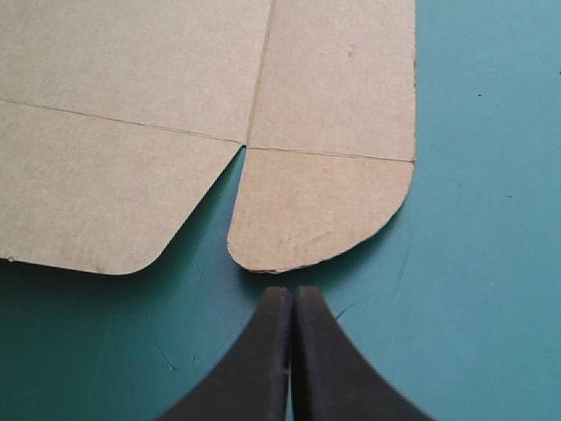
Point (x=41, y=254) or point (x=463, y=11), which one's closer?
Going with point (x=41, y=254).
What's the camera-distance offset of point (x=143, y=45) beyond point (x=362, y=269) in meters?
It's 0.070 metres deeper.
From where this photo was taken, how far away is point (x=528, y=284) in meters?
Maybe 0.237 metres.
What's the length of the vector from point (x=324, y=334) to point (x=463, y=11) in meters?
Around 0.301 metres.
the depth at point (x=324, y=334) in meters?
About 0.095 metres.
